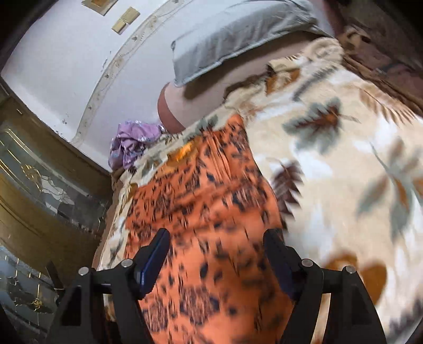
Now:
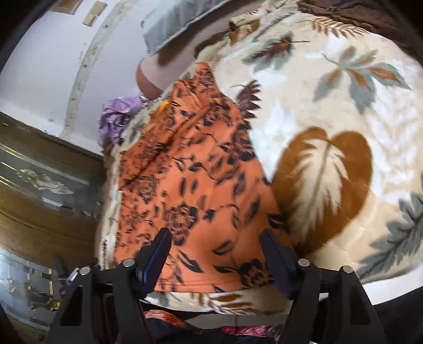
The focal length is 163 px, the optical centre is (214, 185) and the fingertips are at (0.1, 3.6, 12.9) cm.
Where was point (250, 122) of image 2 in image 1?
[287, 224]
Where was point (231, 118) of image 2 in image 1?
[267, 213]
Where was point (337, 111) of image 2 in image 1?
[373, 235]
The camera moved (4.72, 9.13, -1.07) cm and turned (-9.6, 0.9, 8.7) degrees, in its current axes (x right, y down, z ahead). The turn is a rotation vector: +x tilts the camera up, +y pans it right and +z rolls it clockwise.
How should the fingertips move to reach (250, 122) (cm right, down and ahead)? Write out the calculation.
Same point in image 1: (287, 224)
Lens distortion: too large to triangulate
Estimated depth ≈ 21.8 cm
Right of the camera ≈ 5.2 cm
Down from the camera ≈ -9.0 cm
Offset = (right, down, depth) - fingertips = (5.2, -9.0, 21.8) - (0.1, 3.6, 12.9) = (5.1, -12.6, 8.9) cm
Between the fingers? no
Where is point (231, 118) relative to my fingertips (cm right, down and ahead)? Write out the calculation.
Same point in image 1: (267, 213)
Lens distortion: too large to triangulate
Estimated depth ≈ 22.7 cm
Right of the camera ≈ 2.6 cm
Down from the camera ≈ -9.9 cm
Offset = (right, down, depth) - fingertips = (2.6, -9.9, 22.7) - (0.1, 3.6, 12.9) = (2.5, -13.5, 9.8) cm
Between the fingers? no
